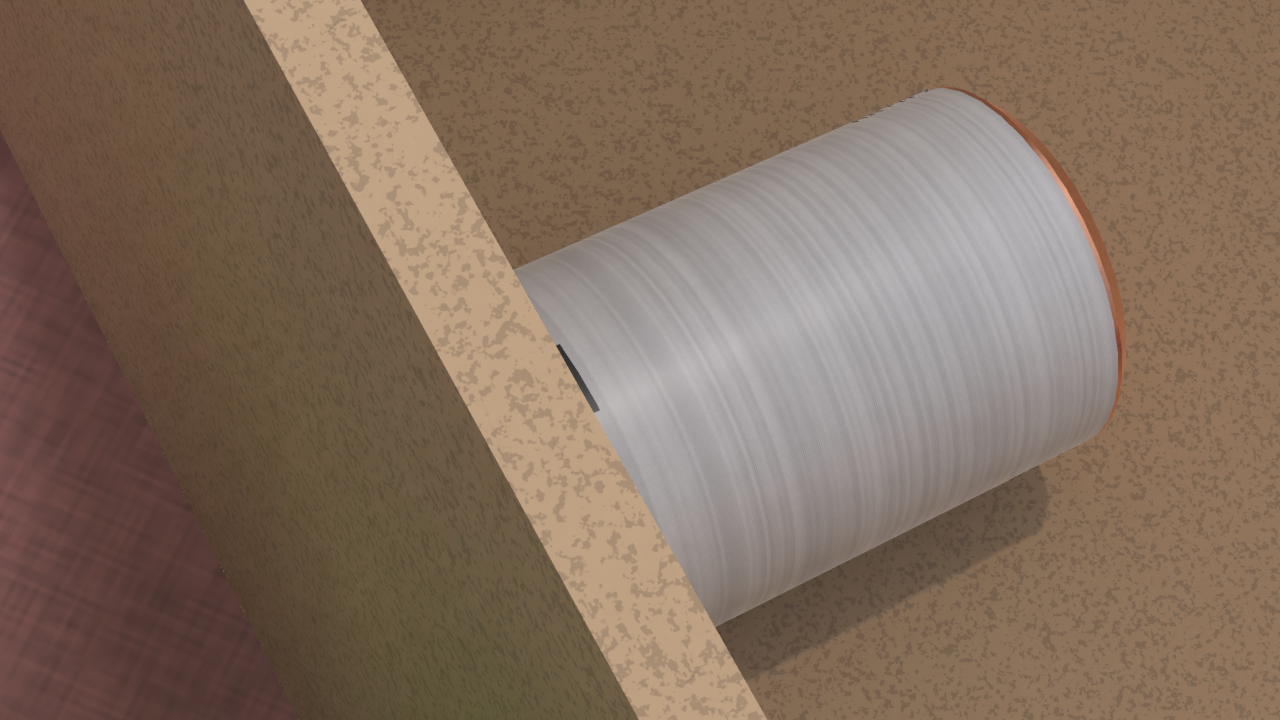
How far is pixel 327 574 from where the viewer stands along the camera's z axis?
38.0 cm

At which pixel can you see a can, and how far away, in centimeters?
[841, 340], 43.4 centimeters

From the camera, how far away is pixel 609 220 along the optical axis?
20.40 inches

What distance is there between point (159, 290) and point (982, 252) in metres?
0.143

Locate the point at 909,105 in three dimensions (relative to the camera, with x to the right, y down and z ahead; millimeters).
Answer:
(50, -48, 471)

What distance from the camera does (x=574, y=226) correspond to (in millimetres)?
516

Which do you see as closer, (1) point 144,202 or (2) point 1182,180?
(1) point 144,202

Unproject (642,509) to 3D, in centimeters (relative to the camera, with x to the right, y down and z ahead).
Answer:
(0.0, 1.6, 26.2)

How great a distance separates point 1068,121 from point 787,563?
149 millimetres

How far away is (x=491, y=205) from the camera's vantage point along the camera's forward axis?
0.515 m

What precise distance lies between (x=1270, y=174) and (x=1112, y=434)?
0.075 m

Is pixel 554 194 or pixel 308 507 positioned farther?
pixel 554 194

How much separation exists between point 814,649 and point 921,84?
130 mm

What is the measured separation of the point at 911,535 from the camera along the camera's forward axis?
19.72 inches

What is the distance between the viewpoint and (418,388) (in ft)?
0.917

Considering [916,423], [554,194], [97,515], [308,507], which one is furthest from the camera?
[554,194]

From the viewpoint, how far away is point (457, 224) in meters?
0.272

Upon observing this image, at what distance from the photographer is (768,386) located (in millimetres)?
429
